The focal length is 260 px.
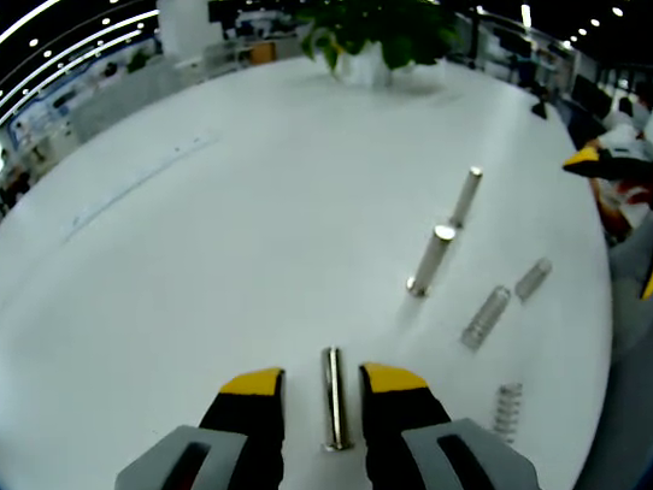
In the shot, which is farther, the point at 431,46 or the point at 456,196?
the point at 431,46

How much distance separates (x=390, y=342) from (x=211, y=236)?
0.168 metres

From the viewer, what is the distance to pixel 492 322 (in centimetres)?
14.2

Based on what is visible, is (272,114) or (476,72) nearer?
(272,114)

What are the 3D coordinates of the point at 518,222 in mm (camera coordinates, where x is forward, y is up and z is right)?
(219, 25, 207)

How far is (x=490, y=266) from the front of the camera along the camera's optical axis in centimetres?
18.2

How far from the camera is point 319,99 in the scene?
1.488 ft

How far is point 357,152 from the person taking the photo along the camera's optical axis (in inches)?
11.75

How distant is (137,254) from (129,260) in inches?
0.43

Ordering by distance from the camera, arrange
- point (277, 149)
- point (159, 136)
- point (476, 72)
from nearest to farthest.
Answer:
1. point (277, 149)
2. point (159, 136)
3. point (476, 72)

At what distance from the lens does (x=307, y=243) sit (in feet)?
0.661

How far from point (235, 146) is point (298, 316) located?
268 millimetres

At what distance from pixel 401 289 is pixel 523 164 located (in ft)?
1.117

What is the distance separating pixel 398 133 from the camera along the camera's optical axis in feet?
1.122

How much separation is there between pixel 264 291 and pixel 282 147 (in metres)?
0.211

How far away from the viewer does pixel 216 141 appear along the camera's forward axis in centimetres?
34.0

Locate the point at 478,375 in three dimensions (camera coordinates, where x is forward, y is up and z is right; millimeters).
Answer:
(127, -82, 98)

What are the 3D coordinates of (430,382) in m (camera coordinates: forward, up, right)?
(0.128, -0.081, 0.063)

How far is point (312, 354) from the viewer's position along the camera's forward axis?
14.3 centimetres

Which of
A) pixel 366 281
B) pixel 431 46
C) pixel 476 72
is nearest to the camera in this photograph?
pixel 366 281

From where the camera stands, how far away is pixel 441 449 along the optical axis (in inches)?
1.92

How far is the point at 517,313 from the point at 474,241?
2.99 inches

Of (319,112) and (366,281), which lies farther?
(319,112)
